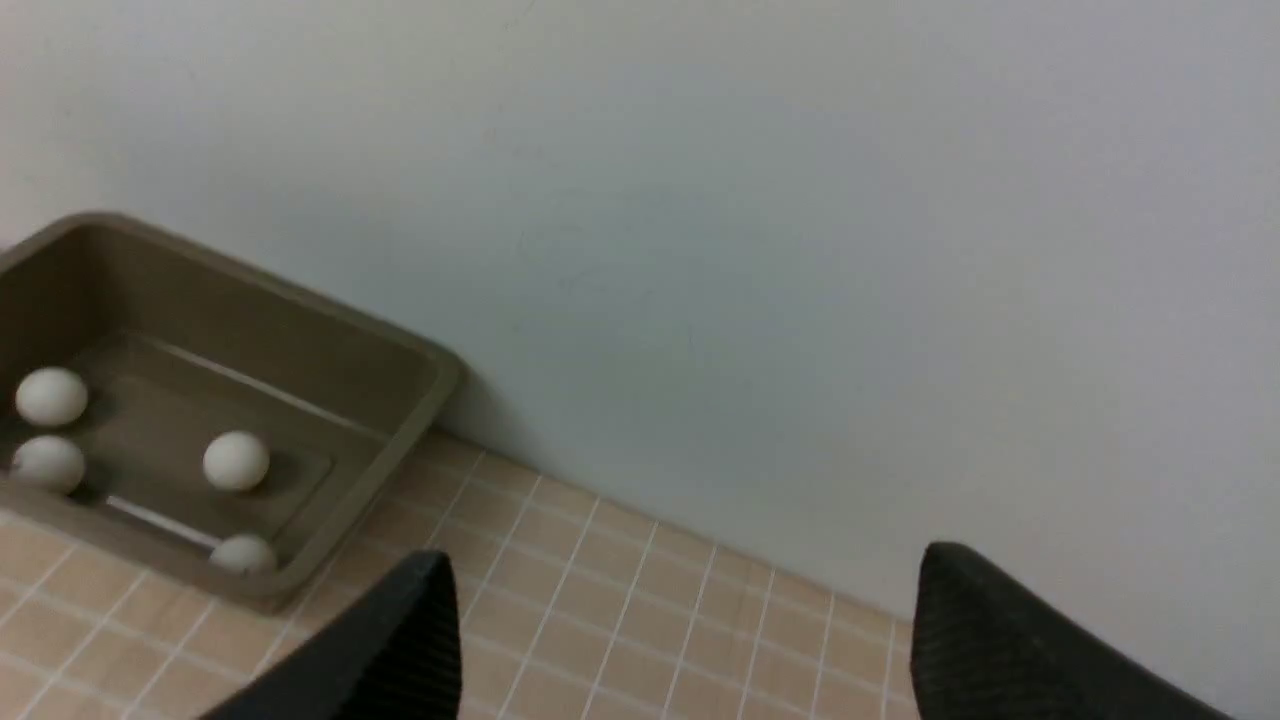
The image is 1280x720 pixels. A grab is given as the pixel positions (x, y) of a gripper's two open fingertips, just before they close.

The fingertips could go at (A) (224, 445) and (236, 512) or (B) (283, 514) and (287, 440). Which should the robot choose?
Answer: A

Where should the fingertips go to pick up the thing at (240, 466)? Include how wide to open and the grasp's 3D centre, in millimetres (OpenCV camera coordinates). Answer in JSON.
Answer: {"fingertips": [[189, 502], [284, 451]], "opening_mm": 70, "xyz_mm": [-288, 68, 624]}

